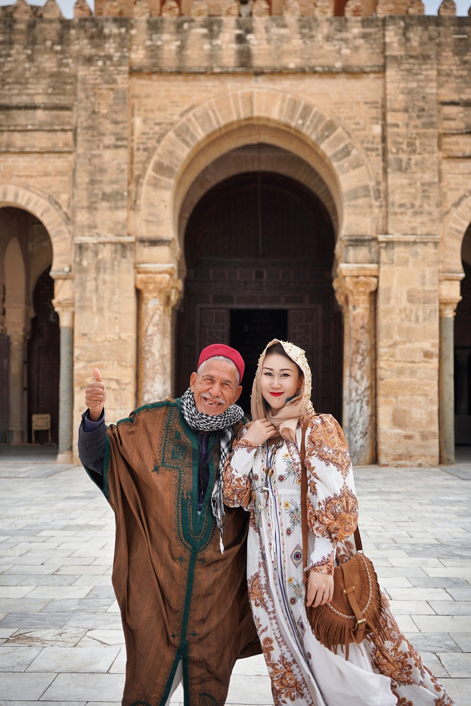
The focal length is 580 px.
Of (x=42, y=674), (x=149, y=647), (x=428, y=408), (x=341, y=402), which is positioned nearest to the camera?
(x=149, y=647)

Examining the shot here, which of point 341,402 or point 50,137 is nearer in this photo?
point 50,137

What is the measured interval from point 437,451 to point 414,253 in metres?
3.21

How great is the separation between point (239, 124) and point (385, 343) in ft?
14.5

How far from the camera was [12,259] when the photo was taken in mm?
12758

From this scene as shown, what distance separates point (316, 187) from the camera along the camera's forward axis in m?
11.9

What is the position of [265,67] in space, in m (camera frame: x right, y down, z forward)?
(0.49, -4.71, 9.53)

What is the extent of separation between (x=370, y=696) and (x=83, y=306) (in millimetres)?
8260

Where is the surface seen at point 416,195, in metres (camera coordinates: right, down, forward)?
(2.93, -2.56, 9.39)

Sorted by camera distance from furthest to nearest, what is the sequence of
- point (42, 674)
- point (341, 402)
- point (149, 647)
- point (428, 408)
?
1. point (341, 402)
2. point (428, 408)
3. point (42, 674)
4. point (149, 647)

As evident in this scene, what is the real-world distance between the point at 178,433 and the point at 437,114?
9104mm

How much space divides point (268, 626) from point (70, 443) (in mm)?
8155

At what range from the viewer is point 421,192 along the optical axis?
9.39m

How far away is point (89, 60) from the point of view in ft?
31.5

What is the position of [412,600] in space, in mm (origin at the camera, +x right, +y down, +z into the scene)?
(1079, 1507, 3521)

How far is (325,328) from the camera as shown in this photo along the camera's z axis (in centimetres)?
1343

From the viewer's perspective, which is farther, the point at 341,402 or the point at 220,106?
the point at 341,402

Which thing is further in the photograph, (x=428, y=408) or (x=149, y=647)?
(x=428, y=408)

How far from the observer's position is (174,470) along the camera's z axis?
2.27 m

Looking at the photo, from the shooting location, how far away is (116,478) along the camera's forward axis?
2289mm

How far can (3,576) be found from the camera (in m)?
4.00

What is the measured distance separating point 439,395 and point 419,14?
6.34 metres

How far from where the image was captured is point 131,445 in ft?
7.59
